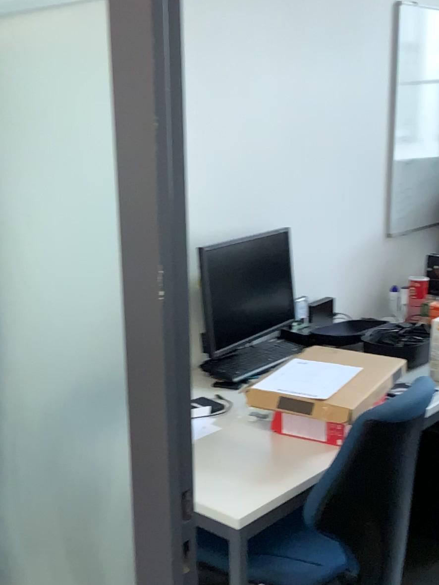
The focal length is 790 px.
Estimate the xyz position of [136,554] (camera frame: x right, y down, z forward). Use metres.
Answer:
(-0.12, 0.38, 1.12)

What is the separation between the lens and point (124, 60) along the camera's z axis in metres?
0.96

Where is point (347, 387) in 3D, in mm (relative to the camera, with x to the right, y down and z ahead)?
(344, 256, 2121)

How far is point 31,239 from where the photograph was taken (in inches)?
48.2

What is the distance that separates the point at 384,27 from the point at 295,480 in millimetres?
2314

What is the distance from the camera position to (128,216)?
3.29 ft

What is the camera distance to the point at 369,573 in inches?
75.0

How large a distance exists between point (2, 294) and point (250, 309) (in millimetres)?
1526

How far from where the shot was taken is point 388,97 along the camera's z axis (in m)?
3.54

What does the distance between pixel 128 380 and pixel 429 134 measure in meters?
3.13

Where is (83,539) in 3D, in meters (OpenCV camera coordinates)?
(-0.21, 0.39, 1.23)

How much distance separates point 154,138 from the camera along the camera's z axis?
3.27 ft

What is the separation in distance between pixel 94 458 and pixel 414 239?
305 cm

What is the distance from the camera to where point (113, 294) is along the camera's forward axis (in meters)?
1.05

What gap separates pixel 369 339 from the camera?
110 inches

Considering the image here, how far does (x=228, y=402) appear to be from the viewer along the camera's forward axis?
88.0 inches
